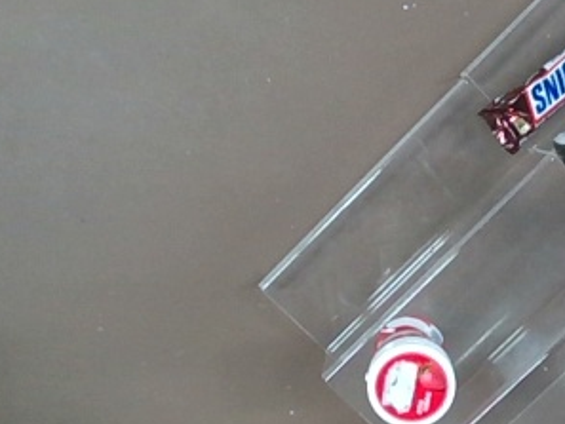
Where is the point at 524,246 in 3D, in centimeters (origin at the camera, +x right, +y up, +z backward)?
(18.8, -2.6, -57.3)

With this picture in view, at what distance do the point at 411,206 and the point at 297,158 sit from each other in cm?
9.5

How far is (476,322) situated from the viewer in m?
0.584

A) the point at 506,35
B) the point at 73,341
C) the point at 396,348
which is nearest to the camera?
the point at 396,348

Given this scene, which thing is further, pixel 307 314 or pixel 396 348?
pixel 307 314

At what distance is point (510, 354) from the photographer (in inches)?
22.66

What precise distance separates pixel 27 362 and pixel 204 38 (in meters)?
0.291

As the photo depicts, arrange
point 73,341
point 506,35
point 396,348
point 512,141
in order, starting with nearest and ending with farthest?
point 396,348 → point 512,141 → point 506,35 → point 73,341

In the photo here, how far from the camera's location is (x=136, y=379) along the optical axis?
2.068 ft

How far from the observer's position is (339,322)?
1.966 ft

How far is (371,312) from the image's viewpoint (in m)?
0.588

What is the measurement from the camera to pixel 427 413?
16.10 inches

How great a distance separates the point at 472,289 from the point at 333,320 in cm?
11.3

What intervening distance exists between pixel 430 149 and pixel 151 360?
279 millimetres

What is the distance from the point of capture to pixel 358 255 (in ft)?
1.950

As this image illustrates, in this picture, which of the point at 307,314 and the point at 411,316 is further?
the point at 307,314

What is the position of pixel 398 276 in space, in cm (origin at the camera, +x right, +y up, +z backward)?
(9.0, -5.0, -58.8)

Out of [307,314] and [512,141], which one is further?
[307,314]

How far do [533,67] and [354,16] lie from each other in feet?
0.460

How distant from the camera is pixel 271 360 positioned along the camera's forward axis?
61.3 cm

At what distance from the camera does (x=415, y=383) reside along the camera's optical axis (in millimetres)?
407

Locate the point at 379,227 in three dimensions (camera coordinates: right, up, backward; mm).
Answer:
(75, -12, -589)

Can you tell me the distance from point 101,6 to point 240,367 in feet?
0.955
